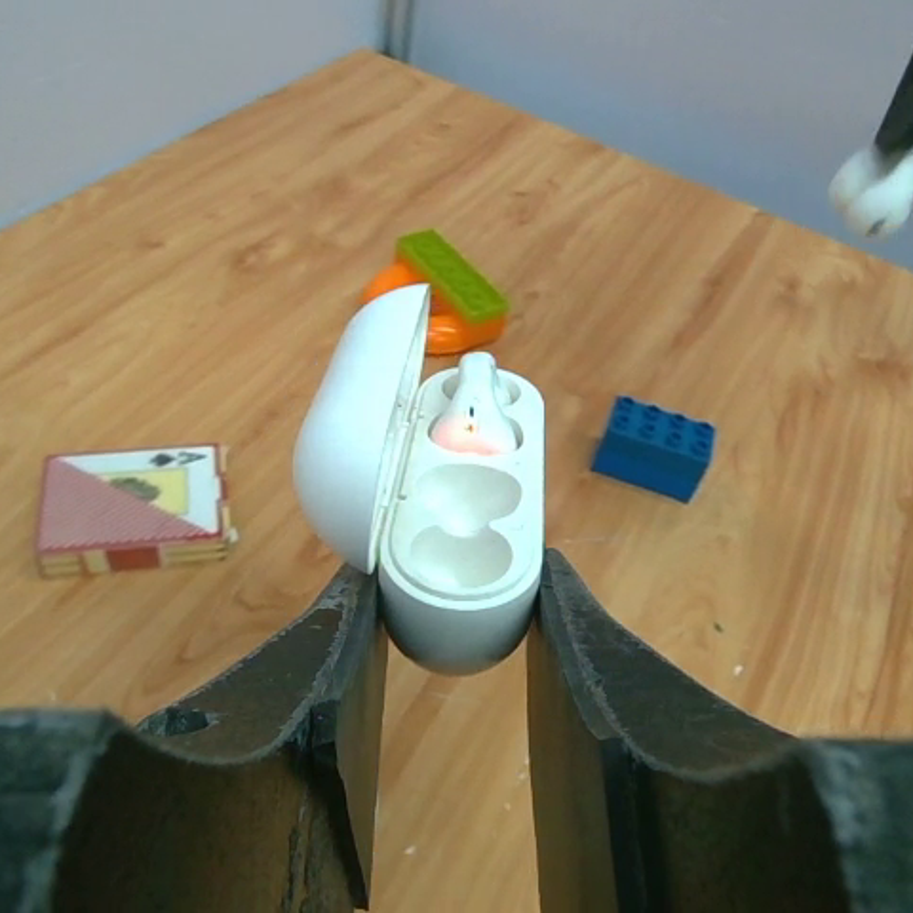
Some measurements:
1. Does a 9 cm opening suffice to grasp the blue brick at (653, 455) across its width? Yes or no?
Yes
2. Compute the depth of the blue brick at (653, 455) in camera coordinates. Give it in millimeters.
489
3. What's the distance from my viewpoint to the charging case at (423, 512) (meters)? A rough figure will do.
0.12
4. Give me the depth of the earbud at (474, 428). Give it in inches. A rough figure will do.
5
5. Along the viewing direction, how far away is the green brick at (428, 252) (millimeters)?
584
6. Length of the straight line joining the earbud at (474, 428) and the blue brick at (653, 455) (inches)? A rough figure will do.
15
